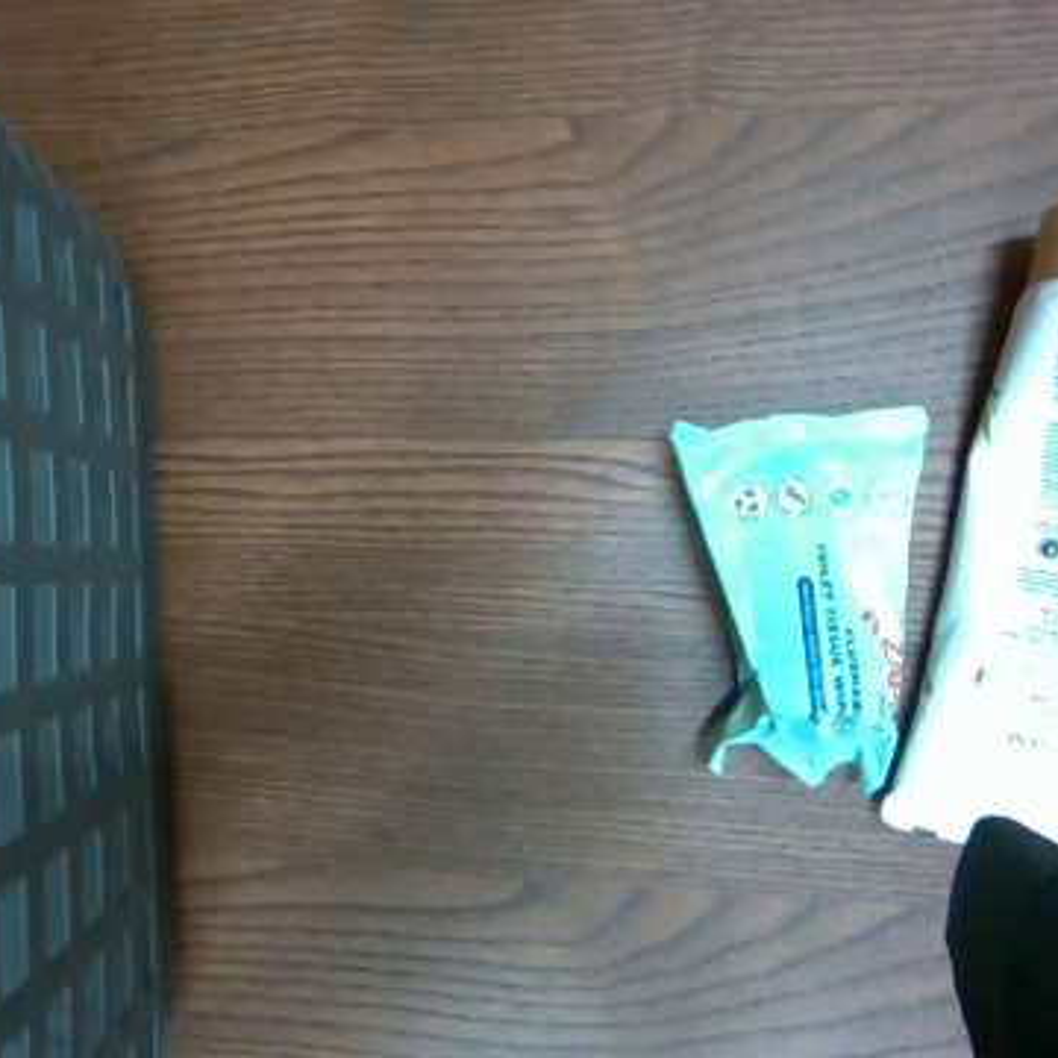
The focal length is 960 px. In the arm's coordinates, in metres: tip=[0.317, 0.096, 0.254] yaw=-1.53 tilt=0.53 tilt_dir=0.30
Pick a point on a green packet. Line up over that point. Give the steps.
Green packet: at (797, 480)
Spot straight below the gripper: (534, 666)
Gap right in the image ~ 0.088 m
Gap up in the image ~ 0.064 m
Image right, in the arm's axes = (cos(yaw), sin(yaw)) = (cos(-1.53), sin(-1.53)) = (0.041, -0.999)
Image up, in the arm's axes = (-sin(yaw), cos(yaw)) = (0.999, 0.041)
Move = gap right * image right + gap up * image up = 0.088 * (0.041, -0.999) + 0.064 * (0.999, 0.041) = (0.068, -0.085) m
Goal = tip + move = (0.317, 0.096) + (0.068, -0.085) = (0.385, 0.011) m
Distance to move = sqrt(0.068**2 + (-0.085)**2) = 0.109 m
Already lined up (within 0.02 m)? 0.109 >= 0.02, so no
